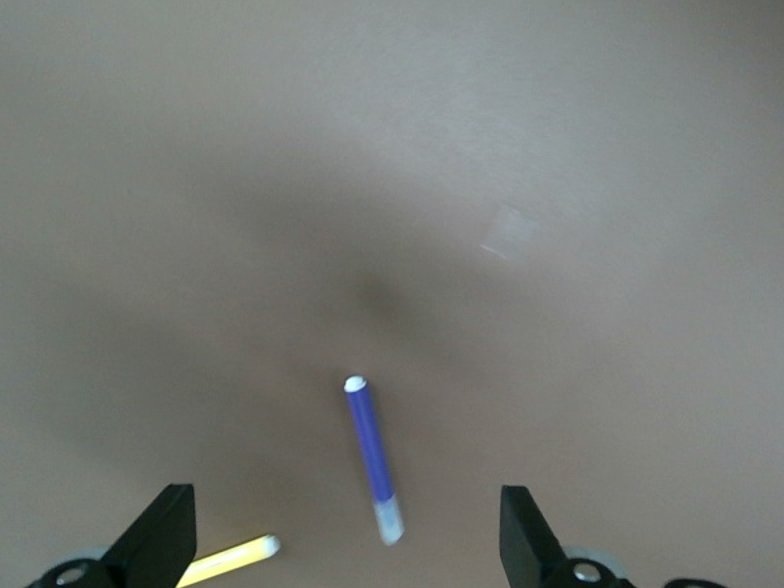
<question>What's the left-right and up-down distance between where the gripper is pointing and the purple pen located at column 391, row 526 in inches? Use a full sentence.</question>
<answer>Before approaching the purple pen located at column 391, row 526, the arm must first move 0.7 inches right and 5.1 inches down.</answer>
<question>how much further does the gripper need to advance to be level with the purple pen located at column 391, row 526
In inches, please. Use a full sentence.</question>
<answer>The remaining forward travel before the fingers are even with the purple pen located at column 391, row 526 is 8.7 inches.</answer>
